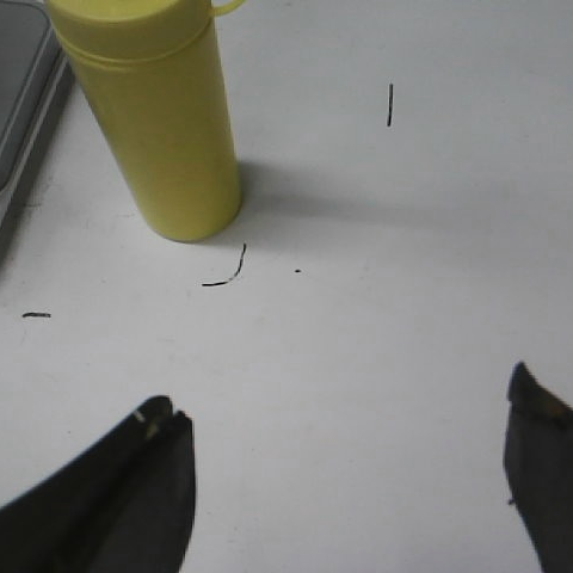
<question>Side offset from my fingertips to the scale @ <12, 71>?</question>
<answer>Maybe 20.0 cm left.</answer>
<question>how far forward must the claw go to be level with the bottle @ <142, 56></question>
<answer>Close to 14.4 cm.</answer>
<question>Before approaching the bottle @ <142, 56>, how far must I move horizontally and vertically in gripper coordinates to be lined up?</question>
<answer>The gripper should go 7.8 cm left and 6.9 cm up.</answer>
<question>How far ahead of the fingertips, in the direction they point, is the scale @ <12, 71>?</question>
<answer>Approximately 28.0 cm.</answer>
